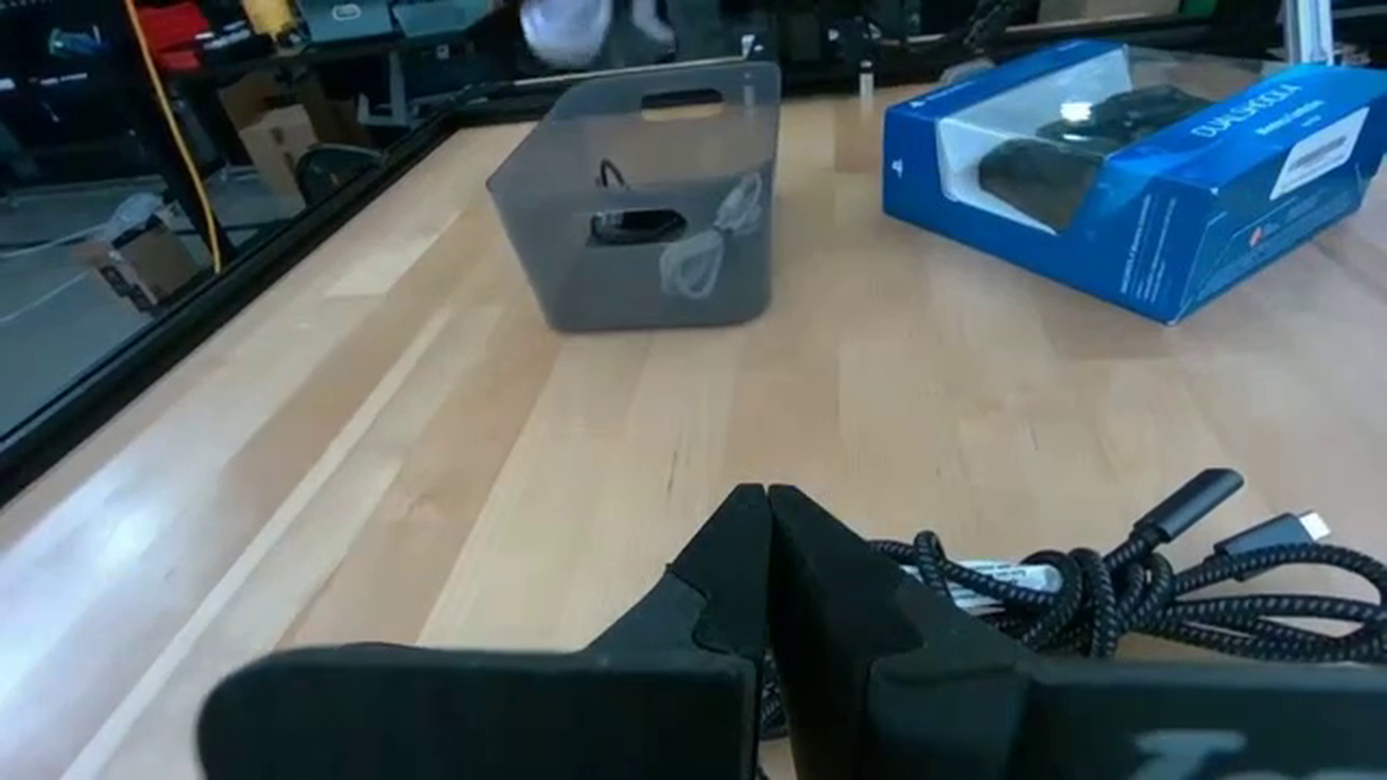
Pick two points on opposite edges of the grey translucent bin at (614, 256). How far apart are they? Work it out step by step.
Actual span ≈ 12.9 cm
Edges: (497, 203), (772, 192)
Apparent span = √((772 − 497)² + (203 − 192)²) = 275 px
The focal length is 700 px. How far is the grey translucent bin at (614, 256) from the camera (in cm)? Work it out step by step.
Depth = focal length × actual span / apparent span = 700 × 12.9 / 275 = 32.8 cm
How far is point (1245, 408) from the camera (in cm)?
27.4
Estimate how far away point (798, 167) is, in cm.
52.9
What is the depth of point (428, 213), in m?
0.550
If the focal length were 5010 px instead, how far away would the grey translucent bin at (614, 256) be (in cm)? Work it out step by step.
Depth = focal length × actual span / apparent span = 5010 × 12.9 / 275 = 235.0 cm
